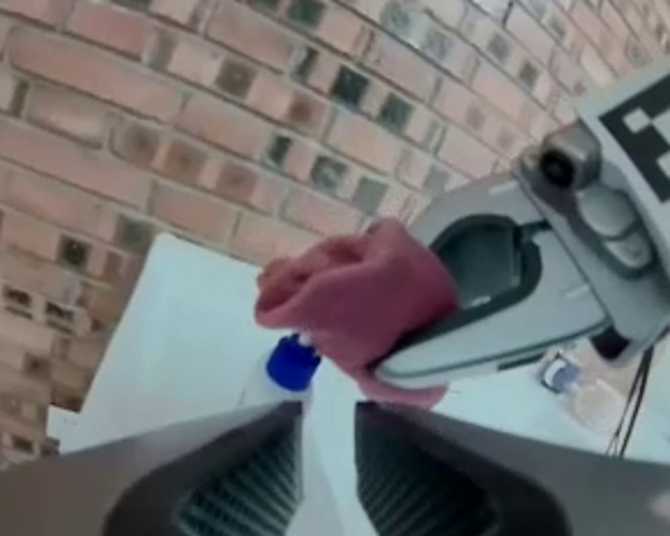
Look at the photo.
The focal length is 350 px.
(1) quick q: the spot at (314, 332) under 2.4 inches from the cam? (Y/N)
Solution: N
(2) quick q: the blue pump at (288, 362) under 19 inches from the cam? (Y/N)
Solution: Y
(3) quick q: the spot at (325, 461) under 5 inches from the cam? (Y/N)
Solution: N
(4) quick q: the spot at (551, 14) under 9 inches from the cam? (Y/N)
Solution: N
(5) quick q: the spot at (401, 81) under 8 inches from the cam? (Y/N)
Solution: N
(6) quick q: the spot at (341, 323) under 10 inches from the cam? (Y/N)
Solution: Y
